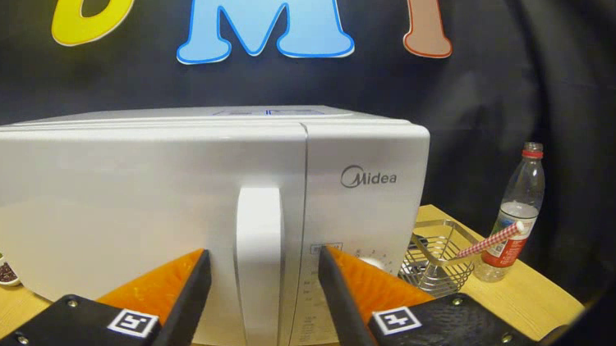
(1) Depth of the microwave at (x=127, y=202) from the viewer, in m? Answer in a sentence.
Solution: Its depth is about 0.121 meters.
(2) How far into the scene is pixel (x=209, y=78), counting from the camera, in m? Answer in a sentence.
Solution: It's about 0.435 meters away.
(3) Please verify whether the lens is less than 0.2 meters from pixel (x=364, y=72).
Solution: No.
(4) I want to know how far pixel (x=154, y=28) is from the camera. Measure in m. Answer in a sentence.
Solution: Its depth is about 0.389 meters.
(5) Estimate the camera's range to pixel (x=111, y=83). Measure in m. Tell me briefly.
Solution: Close to 0.406 meters.
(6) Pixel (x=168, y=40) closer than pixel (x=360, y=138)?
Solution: No.
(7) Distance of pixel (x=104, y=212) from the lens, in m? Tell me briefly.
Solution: Maybe 0.121 meters.
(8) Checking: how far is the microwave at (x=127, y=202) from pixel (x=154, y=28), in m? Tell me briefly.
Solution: Roughly 0.477 meters in a straight line.
